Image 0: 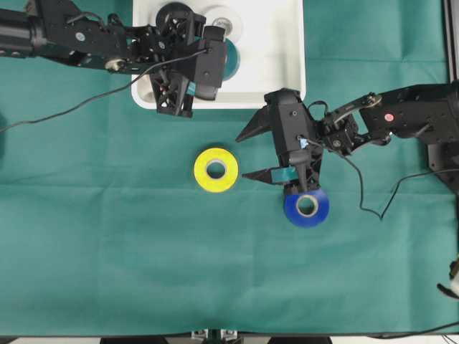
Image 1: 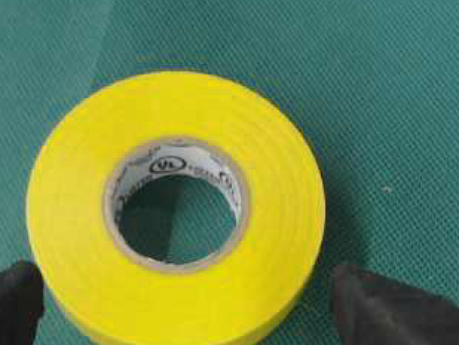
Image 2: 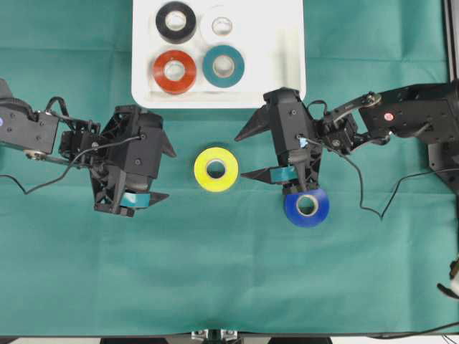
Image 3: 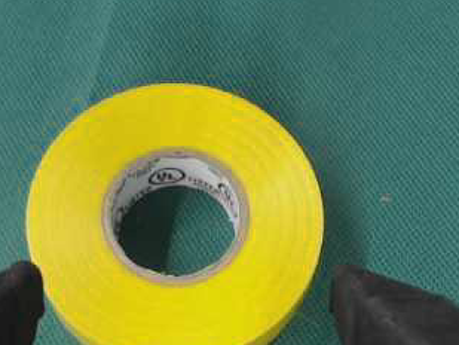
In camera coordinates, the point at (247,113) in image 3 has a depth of 10.0 inches.
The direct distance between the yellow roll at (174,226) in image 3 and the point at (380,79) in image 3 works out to 2.9 inches.
